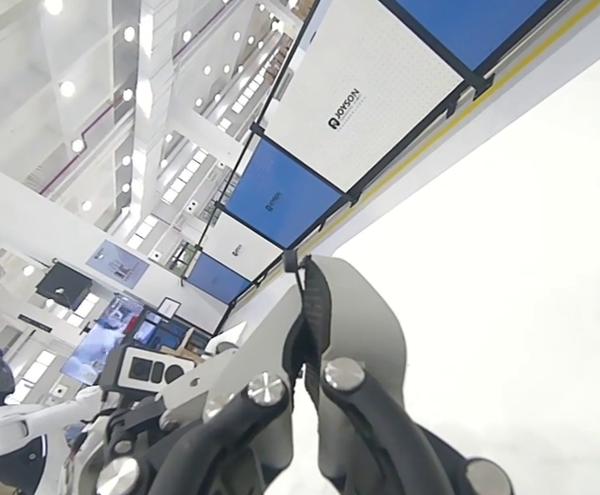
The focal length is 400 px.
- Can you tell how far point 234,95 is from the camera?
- ~283.9 inches
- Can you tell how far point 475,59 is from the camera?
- ~81.9 inches
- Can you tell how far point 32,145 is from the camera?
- ~237.5 inches
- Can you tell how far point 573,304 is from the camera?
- ~9.2 inches
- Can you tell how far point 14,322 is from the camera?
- ~247.4 inches
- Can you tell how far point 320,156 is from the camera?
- ~115.4 inches
